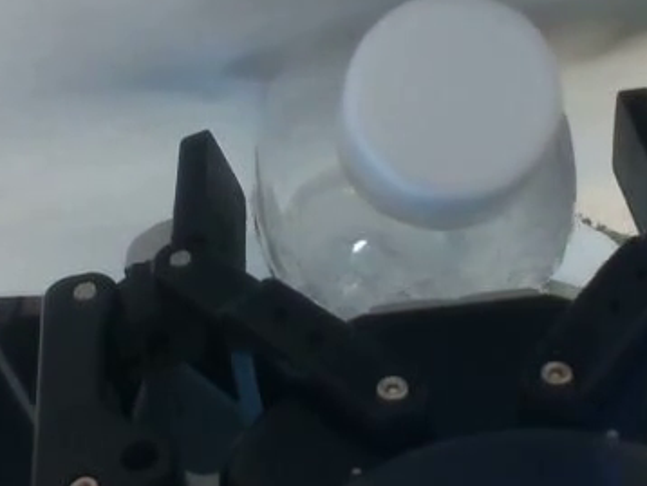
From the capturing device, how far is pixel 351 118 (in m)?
0.161

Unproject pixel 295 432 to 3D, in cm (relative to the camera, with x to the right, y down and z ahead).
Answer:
(-0.4, 2.5, 14.6)

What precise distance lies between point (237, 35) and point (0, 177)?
141mm

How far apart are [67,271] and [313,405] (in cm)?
47.0

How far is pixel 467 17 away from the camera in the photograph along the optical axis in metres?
0.161

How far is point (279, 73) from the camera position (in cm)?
25.2

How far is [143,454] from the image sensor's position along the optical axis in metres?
0.152

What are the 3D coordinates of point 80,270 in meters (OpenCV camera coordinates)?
(-0.132, 0.015, 0.594)

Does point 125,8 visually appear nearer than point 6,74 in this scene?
Yes

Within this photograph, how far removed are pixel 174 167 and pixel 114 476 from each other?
0.207 meters

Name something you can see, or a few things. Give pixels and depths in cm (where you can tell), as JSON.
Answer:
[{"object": "clear plastic bottle", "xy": [434, 215]}, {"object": "white cap", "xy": [452, 105], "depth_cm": 16.0}]

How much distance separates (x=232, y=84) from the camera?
256 mm

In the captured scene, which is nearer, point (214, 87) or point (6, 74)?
point (6, 74)

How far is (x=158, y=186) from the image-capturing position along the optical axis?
37.6cm

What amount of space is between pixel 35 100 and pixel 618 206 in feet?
0.948

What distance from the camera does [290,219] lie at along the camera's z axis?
0.700ft

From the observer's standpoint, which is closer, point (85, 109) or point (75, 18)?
point (75, 18)

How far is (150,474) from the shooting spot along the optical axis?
0.478 ft
